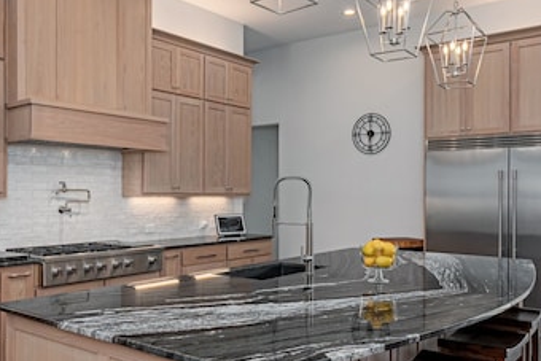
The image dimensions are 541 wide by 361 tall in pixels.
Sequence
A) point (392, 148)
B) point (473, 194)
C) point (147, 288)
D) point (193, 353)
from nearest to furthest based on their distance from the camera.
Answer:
1. point (193, 353)
2. point (147, 288)
3. point (473, 194)
4. point (392, 148)

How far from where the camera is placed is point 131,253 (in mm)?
4334

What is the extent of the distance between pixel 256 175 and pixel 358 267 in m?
4.97

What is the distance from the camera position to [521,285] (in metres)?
2.87

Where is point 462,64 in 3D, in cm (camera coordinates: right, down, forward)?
(109, -67, 350)

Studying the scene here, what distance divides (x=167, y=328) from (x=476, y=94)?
4720mm

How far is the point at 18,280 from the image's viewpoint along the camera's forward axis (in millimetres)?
3618

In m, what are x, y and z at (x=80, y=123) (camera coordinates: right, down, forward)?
(-1.41, -0.42, 4.17)

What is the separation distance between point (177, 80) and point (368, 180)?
2630 millimetres

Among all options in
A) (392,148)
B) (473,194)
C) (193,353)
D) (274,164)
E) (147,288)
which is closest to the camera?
(193,353)

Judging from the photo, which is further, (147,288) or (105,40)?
(105,40)

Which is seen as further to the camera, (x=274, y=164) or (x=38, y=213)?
(x=274, y=164)

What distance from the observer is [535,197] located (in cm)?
539

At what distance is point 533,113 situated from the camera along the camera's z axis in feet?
17.9

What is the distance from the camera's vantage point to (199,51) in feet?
18.7

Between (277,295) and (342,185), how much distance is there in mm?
4674

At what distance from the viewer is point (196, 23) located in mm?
5951

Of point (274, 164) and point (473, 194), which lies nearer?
point (473, 194)

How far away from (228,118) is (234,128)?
0.45 ft

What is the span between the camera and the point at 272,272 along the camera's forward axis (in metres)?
3.33

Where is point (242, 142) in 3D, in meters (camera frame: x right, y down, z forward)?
(-0.31, -0.41, 6.24)

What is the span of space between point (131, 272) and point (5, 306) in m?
2.25

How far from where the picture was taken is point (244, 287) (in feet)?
8.57
